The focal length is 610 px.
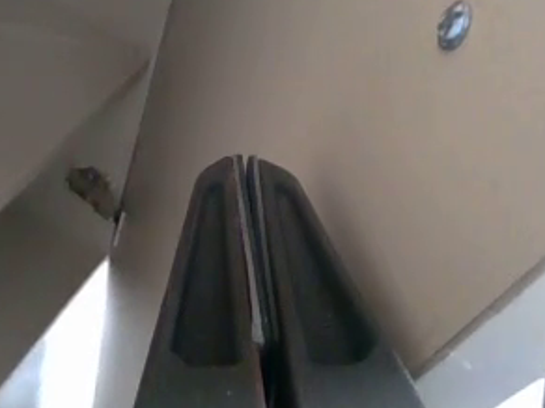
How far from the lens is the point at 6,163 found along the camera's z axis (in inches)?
13.93

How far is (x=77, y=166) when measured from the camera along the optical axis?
0.56m

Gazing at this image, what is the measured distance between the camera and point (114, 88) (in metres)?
0.43

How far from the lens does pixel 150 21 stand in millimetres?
453

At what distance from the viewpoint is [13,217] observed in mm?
610
